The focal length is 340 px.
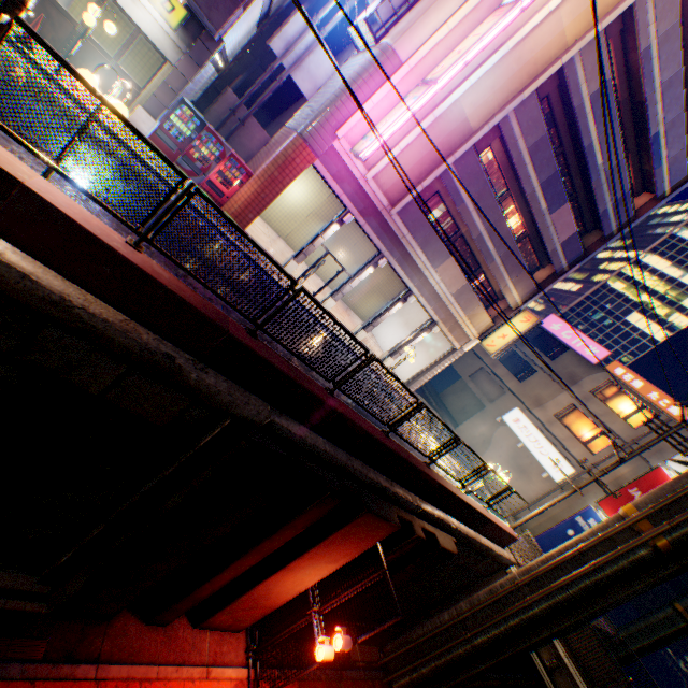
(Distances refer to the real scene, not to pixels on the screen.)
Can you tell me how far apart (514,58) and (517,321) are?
12.5m

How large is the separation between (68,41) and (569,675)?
26.8m

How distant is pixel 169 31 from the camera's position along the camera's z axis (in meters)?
10.9

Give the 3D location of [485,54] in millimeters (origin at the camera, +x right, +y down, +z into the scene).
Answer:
(5506, -11284, 13398)

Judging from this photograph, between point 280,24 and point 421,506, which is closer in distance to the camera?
point 421,506

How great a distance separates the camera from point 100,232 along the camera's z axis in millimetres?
4582

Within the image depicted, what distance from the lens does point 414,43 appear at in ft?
41.5

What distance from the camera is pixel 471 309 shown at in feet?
66.3

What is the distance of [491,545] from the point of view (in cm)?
1331

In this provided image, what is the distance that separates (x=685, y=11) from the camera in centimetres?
1536

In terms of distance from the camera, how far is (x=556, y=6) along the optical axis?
1310 cm

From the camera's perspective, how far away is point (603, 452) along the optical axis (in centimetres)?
2275

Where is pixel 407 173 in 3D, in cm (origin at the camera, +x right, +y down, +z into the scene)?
(283, -753, 1520)

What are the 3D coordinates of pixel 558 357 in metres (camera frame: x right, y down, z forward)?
(17.56, 1.10, 28.17)

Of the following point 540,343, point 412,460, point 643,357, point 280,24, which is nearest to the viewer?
point 412,460

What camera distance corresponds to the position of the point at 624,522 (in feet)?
37.6

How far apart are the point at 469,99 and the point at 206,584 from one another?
61.6 feet

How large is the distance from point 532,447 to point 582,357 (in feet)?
27.0

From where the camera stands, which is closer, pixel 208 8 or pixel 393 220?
pixel 208 8

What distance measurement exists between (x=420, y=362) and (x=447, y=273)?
22.9 ft

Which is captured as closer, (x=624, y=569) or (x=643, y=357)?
(x=624, y=569)

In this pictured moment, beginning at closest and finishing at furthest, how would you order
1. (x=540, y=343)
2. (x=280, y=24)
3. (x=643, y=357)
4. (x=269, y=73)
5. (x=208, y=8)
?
(x=208, y=8), (x=269, y=73), (x=280, y=24), (x=540, y=343), (x=643, y=357)

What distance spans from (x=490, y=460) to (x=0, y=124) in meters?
30.0
